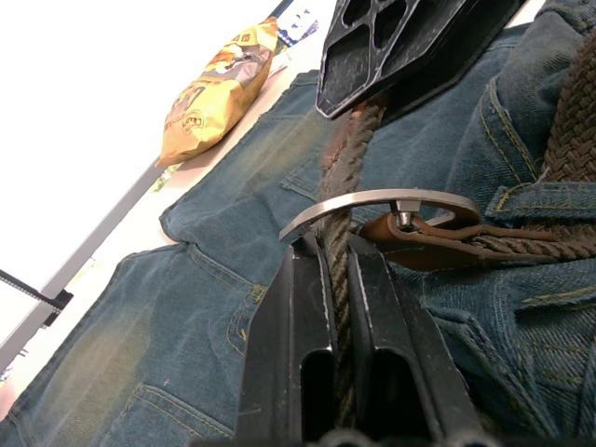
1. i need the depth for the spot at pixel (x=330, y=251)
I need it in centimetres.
Approximately 8.1 centimetres.
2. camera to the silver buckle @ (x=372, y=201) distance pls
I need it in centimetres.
7.8 centimetres from the camera.
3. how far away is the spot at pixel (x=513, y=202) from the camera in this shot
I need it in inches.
The camera is 4.8 inches from the spot at pixel (x=513, y=202).
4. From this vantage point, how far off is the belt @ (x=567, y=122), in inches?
Maybe 4.9 inches.
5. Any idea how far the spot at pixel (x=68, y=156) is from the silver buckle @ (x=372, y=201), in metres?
0.707 metres or so.
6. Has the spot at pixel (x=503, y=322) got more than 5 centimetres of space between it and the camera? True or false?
True.
